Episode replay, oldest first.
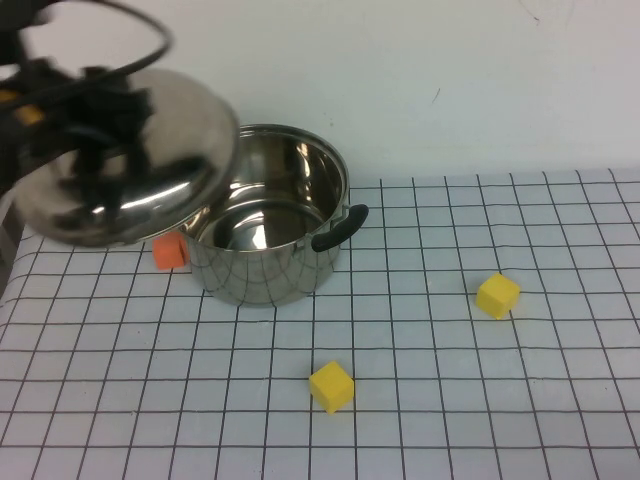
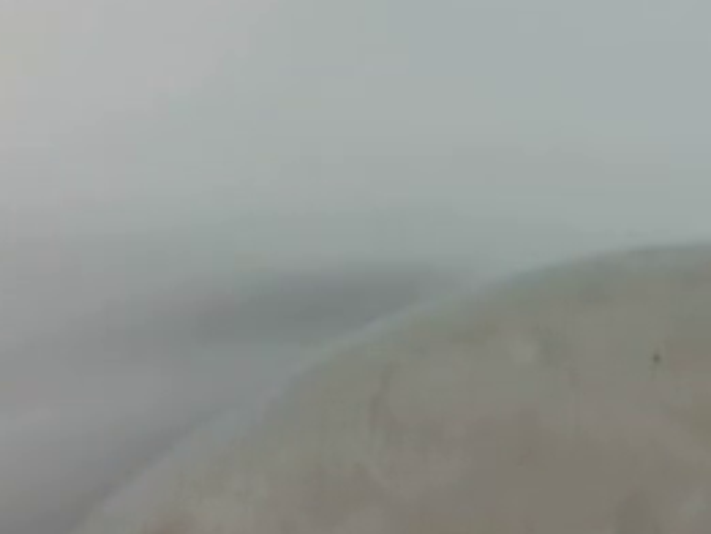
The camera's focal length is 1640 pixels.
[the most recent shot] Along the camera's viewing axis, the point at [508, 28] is 38.6 centimeters out.
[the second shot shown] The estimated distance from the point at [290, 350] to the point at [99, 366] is 5.3 centimeters.
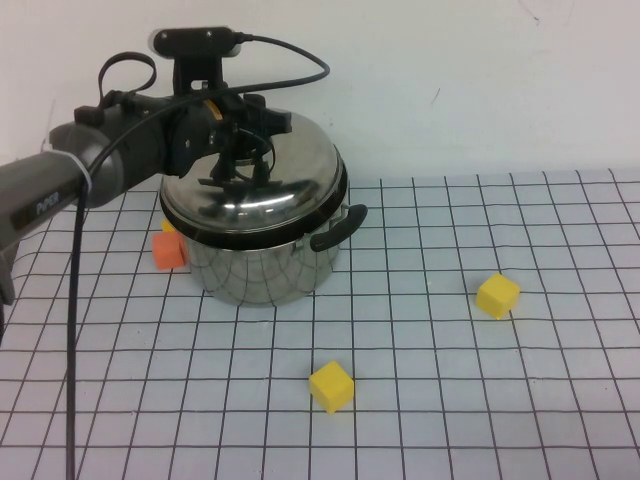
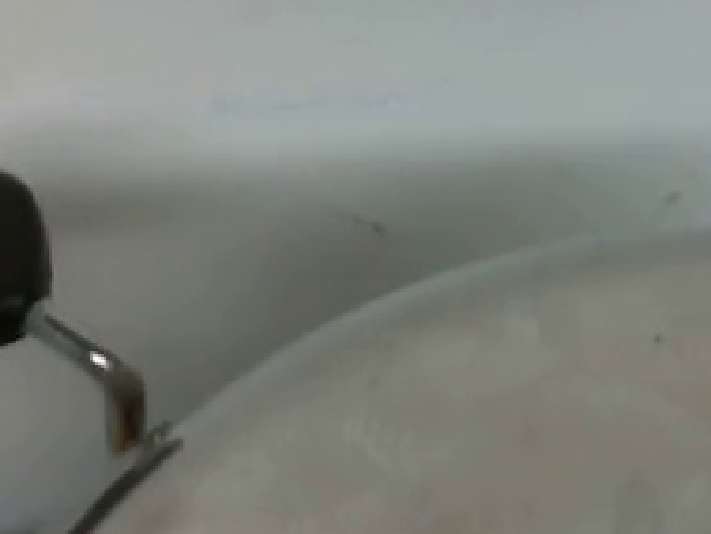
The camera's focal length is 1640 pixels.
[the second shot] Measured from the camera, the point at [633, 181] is 42.0 centimeters away.
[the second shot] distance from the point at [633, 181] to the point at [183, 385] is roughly 13.9 centimeters
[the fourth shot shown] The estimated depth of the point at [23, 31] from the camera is 24.2 centimeters.
